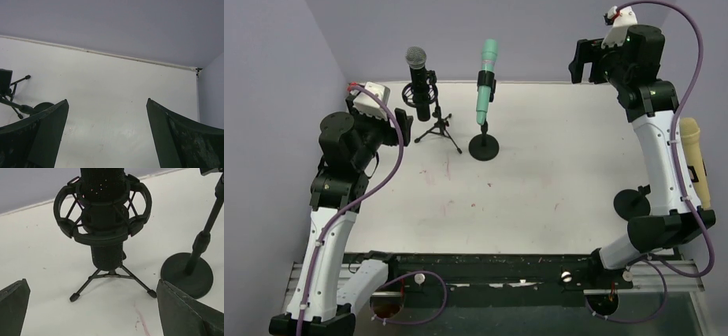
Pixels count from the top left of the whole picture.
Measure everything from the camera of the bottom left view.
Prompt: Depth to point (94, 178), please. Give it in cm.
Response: 21.4

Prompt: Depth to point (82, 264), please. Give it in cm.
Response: 58.1

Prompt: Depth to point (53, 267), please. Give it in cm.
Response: 57.8

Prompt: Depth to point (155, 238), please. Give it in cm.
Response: 61.5

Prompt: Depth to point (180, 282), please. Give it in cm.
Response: 53.2

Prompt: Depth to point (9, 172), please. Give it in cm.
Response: 60.0

